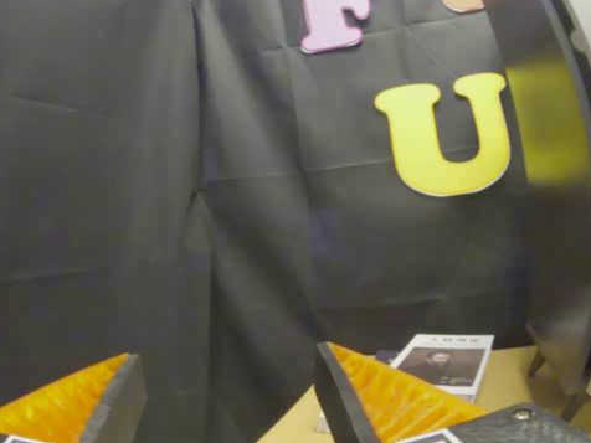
What is the depth value of the surface at (271, 187) (centimeters)? 109.1 centimeters
What is the depth value of the surface at (162, 405) (centimeters)? 89.3 centimeters
What is the depth value of the surface at (241, 257) (centimeters)? 113.2 centimeters
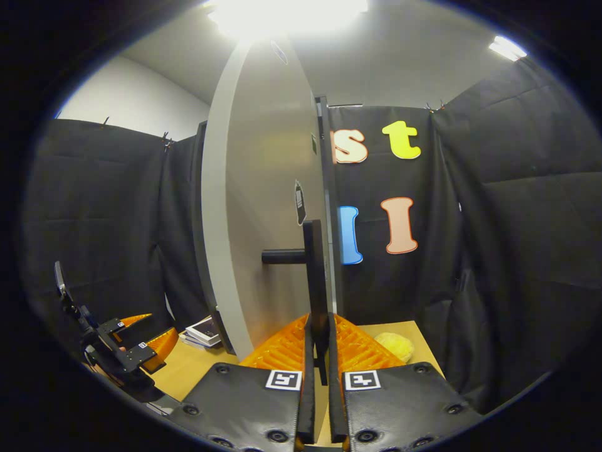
What is the depth value of the surface at (471, 229) (centimeters)? 26.1 centimeters
What is the depth value of the surface at (463, 236) (centimeters)? 28.9 centimeters
What is the depth value of the surface at (386, 329) (centimeters)? 28.3 centimeters
